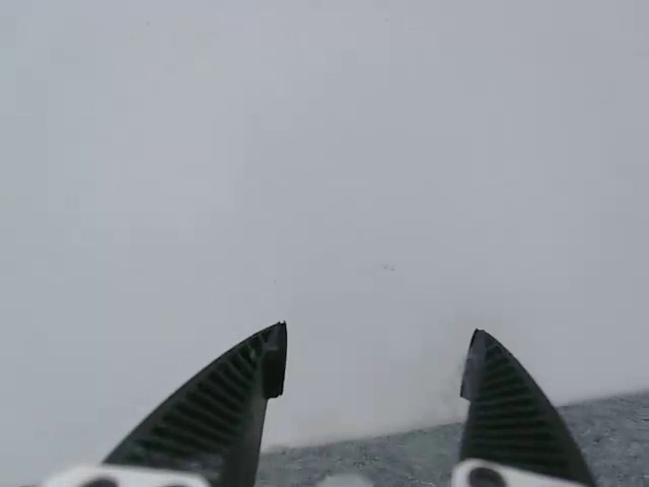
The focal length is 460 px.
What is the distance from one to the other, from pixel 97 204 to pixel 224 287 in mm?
98

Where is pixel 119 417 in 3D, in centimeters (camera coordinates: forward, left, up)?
(34.7, 16.2, -13.1)

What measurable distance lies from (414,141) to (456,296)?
0.109 m

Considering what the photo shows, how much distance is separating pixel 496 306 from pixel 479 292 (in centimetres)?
1.6

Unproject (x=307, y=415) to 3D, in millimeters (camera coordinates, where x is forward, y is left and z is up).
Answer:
(346, 19, -129)

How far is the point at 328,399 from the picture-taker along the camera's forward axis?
34.0 cm

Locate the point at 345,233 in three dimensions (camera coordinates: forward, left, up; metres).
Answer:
(0.299, -0.008, 0.007)

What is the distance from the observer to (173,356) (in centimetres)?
33.0

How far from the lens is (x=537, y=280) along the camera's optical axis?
30.7 cm

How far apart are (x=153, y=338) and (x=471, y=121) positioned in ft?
0.849

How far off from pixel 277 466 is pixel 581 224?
0.270 metres

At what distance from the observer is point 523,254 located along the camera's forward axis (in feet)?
0.988

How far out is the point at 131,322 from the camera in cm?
32.3

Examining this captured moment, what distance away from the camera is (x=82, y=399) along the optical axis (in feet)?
1.126

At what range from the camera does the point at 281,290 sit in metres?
0.312

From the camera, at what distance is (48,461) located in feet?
1.184

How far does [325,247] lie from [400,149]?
0.259ft

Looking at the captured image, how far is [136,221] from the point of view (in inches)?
11.88
